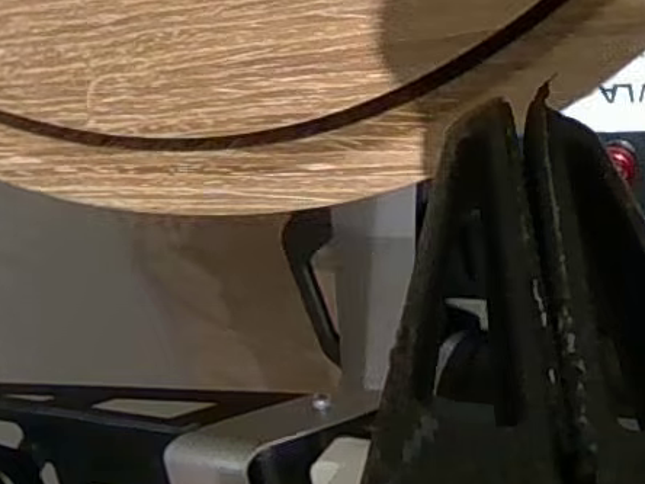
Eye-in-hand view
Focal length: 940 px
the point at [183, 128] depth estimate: 24 centimetres.
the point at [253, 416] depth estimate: 52 centimetres.
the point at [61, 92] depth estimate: 25 centimetres.
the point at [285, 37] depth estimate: 21 centimetres.
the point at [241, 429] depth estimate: 51 centimetres.
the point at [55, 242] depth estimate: 113 centimetres.
